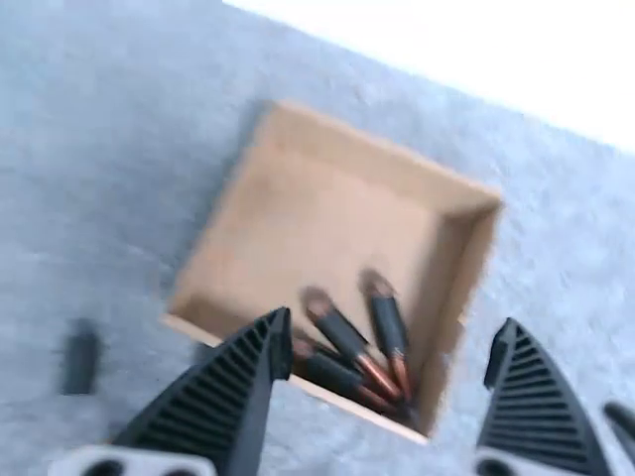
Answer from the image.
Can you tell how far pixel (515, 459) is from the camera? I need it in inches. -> 2.9 in.
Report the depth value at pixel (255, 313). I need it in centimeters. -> It's roughly 29.1 cm from the lens.
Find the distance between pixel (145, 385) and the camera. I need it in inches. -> Maybe 10.8 in.
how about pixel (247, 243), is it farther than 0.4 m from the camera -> no
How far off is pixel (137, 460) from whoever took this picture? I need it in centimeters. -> That's 7.3 cm.
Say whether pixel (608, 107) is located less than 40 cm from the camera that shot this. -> yes
